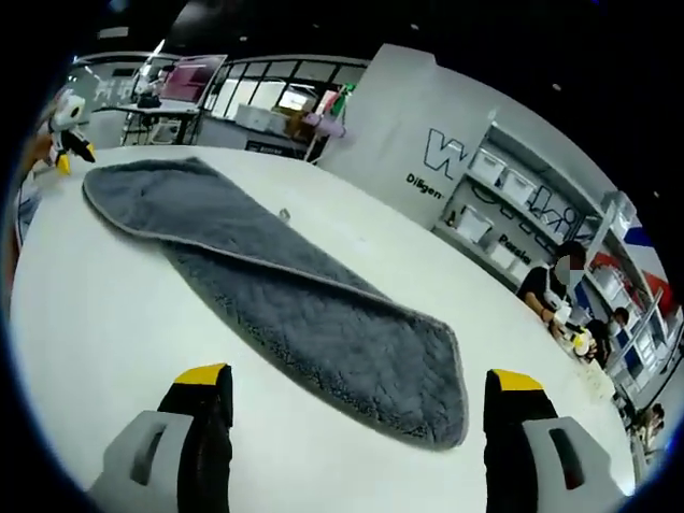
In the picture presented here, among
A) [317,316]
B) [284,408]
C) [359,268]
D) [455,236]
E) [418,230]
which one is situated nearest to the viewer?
[284,408]

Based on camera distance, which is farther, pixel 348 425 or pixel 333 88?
pixel 333 88

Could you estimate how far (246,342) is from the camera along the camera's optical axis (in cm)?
16.1

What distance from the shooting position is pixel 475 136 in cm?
201.4

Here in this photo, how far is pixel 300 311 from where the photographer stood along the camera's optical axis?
21.3 cm

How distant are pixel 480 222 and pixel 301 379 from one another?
2174 millimetres

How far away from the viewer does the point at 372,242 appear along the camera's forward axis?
483mm

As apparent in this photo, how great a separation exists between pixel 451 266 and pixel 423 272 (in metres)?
0.213

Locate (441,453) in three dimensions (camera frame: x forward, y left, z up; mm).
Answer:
(122, -81, -164)

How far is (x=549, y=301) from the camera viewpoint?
858mm

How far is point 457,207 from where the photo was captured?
7.509ft

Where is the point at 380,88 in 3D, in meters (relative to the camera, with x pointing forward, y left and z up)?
(2.259, -0.440, 2.121)

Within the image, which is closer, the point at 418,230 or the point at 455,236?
the point at 418,230

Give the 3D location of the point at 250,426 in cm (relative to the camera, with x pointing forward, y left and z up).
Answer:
(10.4, 6.0, -10.5)

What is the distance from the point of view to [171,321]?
0.139 metres

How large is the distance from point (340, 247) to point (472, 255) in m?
2.349

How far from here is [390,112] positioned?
7.658 feet

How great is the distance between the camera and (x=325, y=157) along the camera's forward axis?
2.803m

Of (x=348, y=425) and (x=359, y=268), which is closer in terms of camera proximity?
(x=348, y=425)

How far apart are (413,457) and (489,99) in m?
3.147

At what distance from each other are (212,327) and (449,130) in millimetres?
2851

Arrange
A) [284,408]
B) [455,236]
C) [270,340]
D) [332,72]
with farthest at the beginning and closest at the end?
[332,72] > [455,236] > [270,340] > [284,408]

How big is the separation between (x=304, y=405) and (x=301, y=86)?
4.859 meters
